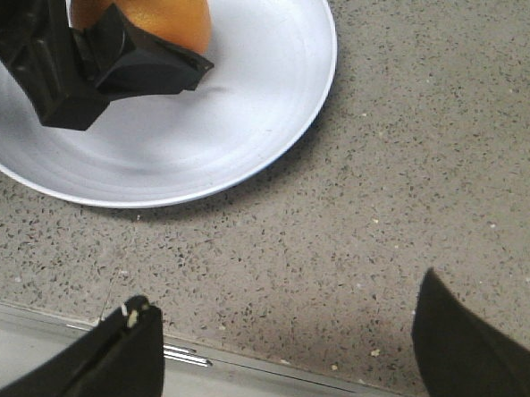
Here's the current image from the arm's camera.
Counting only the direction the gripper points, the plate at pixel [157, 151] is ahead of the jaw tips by 160 millimetres.
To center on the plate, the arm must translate left.
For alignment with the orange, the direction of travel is left.
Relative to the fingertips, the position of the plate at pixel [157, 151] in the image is higher.
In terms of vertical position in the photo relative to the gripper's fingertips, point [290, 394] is further down.
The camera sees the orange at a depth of 236 millimetres.
